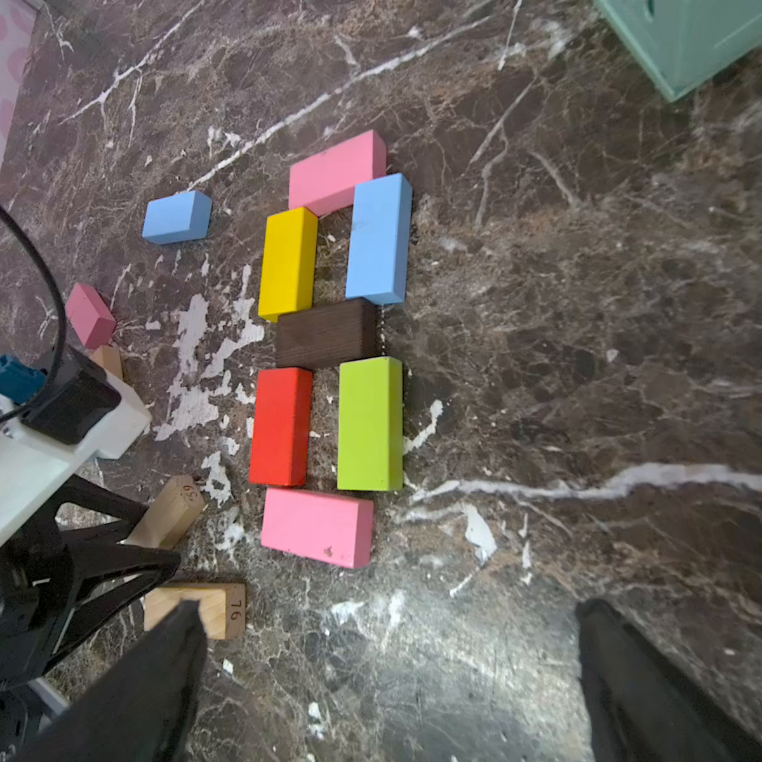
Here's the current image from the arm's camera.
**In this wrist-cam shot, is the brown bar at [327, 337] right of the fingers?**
no

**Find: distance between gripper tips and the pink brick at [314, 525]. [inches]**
roughly 5.0 in

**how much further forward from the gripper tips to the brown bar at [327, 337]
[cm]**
roughly 15.3 cm

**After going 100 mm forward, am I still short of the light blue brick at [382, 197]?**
yes

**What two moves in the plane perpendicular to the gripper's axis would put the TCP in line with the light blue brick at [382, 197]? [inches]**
left by 0.2 in, up by 2.7 in

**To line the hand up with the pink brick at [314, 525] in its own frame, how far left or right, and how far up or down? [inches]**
left by 1.5 in, down by 2.7 in

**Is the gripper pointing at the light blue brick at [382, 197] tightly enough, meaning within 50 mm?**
no

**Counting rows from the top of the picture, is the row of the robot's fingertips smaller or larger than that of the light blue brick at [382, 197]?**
larger

